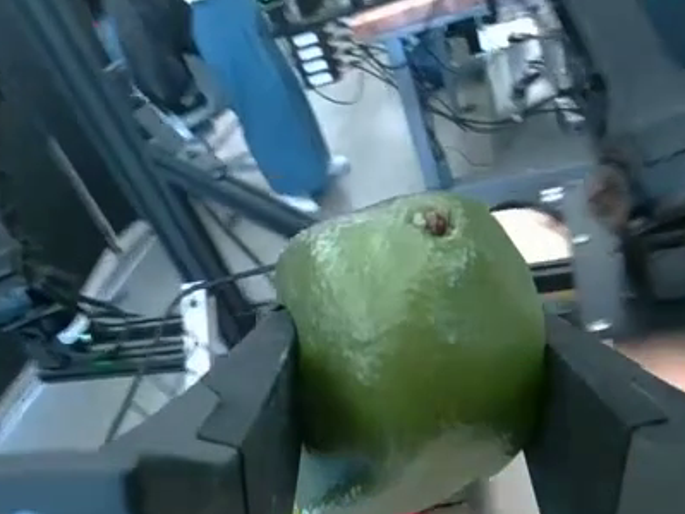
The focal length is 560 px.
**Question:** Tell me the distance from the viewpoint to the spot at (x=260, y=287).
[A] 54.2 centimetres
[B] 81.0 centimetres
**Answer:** [A]

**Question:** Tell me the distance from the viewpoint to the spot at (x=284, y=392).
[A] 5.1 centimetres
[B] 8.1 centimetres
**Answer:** [B]

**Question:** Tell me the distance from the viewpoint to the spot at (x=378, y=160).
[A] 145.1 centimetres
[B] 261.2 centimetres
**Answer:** [B]

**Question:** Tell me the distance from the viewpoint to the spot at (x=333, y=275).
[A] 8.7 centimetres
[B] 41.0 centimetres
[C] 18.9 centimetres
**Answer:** [A]

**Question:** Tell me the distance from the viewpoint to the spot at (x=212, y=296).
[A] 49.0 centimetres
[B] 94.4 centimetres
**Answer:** [A]

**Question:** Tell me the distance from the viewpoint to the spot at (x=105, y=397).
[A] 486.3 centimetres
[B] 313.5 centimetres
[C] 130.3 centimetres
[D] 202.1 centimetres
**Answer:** [D]

